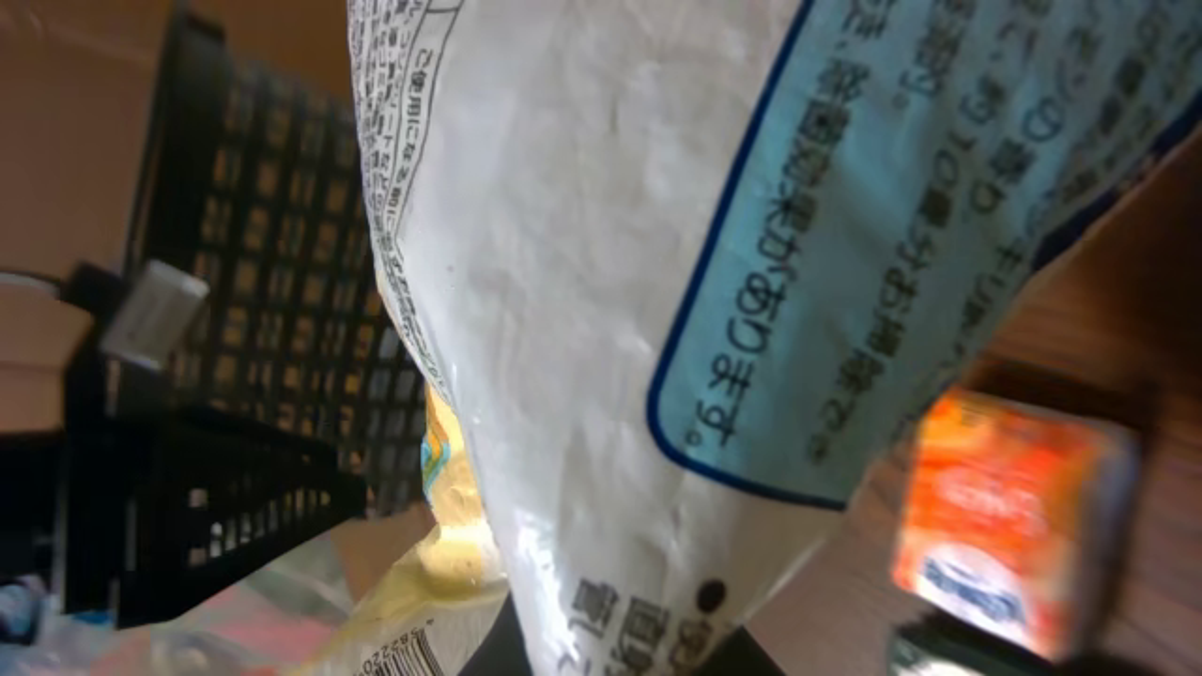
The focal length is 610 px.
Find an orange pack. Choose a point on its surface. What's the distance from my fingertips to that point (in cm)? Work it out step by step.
Where the fingertips would meet: pixel (594, 559), depth ≈ 9.5 cm
Orange pack: pixel (1024, 468), depth ≈ 18.8 cm
Forward = object depth - fingertip depth = 18.8 - 9.5 = 9.3 cm
Right of the fingertips ≈ 13.4 cm
Down from the fingertips ≈ 0.7 cm
Distance = √(forward² + right² + down²) = √(9.3² + 13.4² + 0.7²) = 16.3 cm
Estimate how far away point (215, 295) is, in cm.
41.1
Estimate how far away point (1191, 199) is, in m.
0.19
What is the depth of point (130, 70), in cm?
72.4
